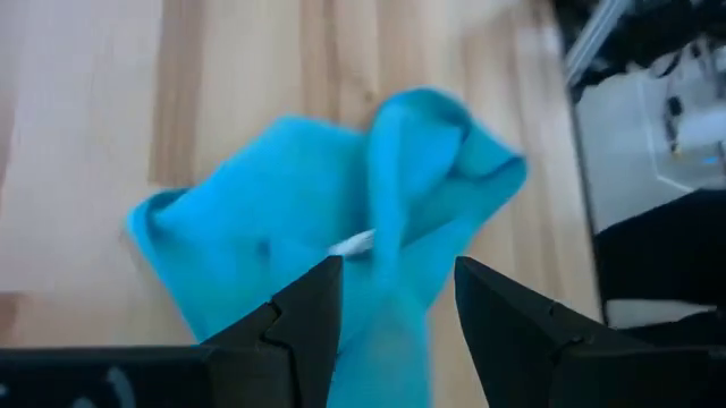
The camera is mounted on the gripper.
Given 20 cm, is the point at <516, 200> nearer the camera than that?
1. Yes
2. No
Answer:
2
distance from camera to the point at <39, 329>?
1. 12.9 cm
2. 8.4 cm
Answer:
1
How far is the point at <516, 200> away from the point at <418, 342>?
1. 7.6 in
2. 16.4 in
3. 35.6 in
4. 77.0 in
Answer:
1
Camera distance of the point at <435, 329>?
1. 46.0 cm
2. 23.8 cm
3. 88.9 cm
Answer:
2
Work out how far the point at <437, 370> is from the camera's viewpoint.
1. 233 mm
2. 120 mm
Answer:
1
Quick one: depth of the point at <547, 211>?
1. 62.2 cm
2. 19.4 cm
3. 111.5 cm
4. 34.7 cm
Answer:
4
